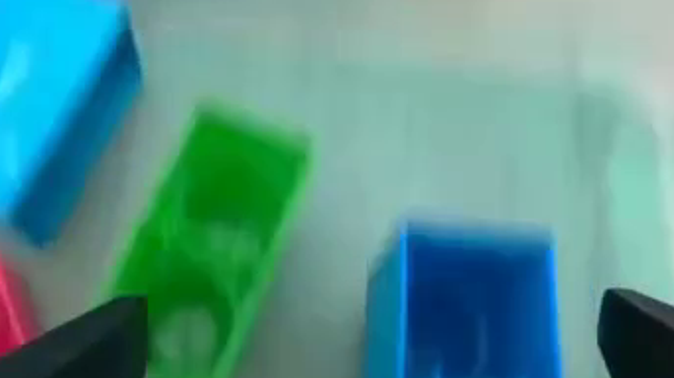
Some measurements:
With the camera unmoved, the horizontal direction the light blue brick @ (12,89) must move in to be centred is right.
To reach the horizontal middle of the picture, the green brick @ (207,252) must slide right.
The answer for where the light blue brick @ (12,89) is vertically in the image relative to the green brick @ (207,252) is up.
